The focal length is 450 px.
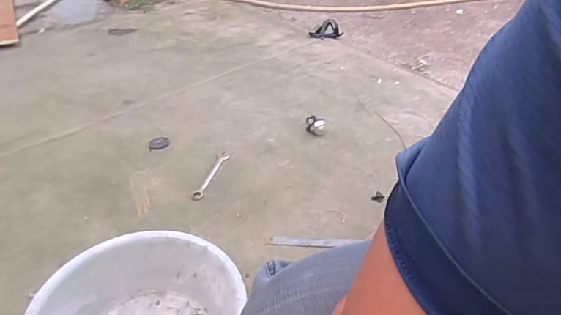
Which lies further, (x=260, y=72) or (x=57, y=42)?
(x=57, y=42)

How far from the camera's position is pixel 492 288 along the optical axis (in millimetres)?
159

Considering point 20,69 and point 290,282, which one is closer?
point 290,282

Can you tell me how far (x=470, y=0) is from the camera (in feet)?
6.88

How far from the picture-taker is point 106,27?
2008 millimetres

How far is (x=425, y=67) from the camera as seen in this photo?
1.61 meters

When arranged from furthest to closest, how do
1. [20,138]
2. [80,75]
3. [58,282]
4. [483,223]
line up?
[80,75]
[20,138]
[58,282]
[483,223]

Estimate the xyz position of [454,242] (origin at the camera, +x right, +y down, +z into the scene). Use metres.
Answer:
(0.064, 0.031, 0.166)

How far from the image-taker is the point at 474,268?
0.16 meters

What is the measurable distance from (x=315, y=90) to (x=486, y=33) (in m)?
0.89

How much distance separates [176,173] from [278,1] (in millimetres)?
1398

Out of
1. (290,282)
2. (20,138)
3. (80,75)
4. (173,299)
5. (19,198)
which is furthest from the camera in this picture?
(80,75)

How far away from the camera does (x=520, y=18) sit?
174mm

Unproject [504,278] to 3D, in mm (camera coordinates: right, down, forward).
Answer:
(78, 42, 156)

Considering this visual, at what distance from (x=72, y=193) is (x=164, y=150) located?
0.25 metres

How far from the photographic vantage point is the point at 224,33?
188.9cm

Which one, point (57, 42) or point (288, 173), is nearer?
point (288, 173)

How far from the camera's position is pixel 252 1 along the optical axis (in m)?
2.25

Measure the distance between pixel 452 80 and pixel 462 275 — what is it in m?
1.48

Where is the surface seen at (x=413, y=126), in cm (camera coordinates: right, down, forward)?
(37.8, -8.8, 127.5)

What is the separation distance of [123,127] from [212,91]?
0.31m

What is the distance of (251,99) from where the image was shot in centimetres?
142.6

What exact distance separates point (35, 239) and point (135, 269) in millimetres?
296
